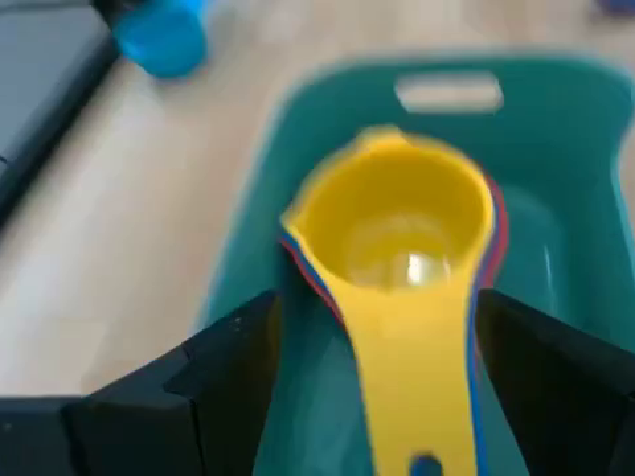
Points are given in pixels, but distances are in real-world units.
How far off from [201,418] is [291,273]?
131 millimetres

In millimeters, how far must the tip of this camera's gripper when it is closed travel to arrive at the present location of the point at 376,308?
38

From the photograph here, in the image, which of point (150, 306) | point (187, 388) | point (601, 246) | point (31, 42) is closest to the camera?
point (187, 388)

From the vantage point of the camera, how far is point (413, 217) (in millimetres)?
200

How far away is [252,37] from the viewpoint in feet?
1.231

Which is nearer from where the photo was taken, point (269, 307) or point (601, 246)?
point (269, 307)

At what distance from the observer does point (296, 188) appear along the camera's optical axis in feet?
0.643

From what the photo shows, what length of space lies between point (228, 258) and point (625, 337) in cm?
14.1

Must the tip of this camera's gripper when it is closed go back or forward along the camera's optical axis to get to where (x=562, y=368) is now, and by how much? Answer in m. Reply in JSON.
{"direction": "back", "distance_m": 0.040}

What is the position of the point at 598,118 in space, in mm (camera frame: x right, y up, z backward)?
(119, 51, -175)

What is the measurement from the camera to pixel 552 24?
0.307m

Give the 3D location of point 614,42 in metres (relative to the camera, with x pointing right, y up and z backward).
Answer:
(0.204, 0.134, -0.283)

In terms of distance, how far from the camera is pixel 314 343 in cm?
20.4

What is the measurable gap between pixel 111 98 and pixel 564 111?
1.108 ft

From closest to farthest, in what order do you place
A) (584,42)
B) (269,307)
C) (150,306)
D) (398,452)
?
(269,307), (398,452), (150,306), (584,42)

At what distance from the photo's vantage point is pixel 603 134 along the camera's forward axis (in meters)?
0.173

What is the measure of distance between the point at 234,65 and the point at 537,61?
24.9 cm

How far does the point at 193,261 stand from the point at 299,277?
0.080 metres

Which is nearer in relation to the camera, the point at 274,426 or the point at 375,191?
the point at 274,426

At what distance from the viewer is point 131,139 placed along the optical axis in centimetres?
32.7

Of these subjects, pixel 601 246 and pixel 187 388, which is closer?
pixel 187 388

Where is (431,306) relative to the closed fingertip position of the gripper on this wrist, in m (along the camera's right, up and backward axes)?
(0.023, -0.003, -0.033)

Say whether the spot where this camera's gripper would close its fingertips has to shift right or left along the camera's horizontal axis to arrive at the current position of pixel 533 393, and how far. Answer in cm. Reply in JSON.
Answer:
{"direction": "right", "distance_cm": 2.5}

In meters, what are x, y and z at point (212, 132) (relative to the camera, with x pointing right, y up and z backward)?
(-0.075, 0.076, -0.313)

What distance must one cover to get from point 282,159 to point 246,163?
110mm

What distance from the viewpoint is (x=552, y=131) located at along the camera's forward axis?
0.195m

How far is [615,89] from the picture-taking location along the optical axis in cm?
16.4
